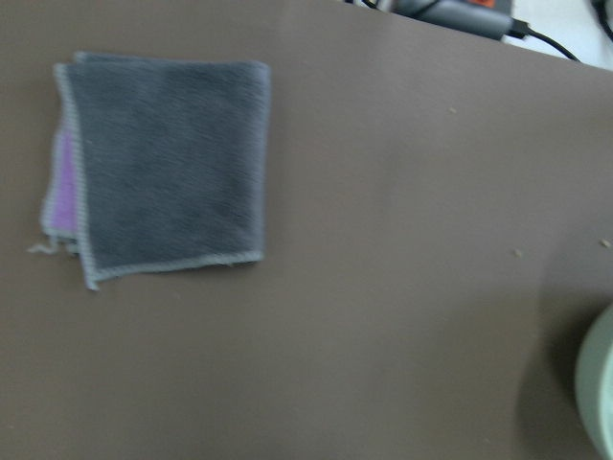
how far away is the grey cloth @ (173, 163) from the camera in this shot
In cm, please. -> The grey cloth @ (173, 163) sits about 26.8 centimetres away.
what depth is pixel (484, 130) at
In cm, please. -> Its depth is about 28.3 centimetres.
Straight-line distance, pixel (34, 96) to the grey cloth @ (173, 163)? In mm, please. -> They're about 100 millimetres apart.
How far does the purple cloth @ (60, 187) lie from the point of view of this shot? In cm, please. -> Around 26.8 centimetres.
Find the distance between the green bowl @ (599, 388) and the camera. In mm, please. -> Depth: 239 millimetres.
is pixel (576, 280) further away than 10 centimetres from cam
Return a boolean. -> True
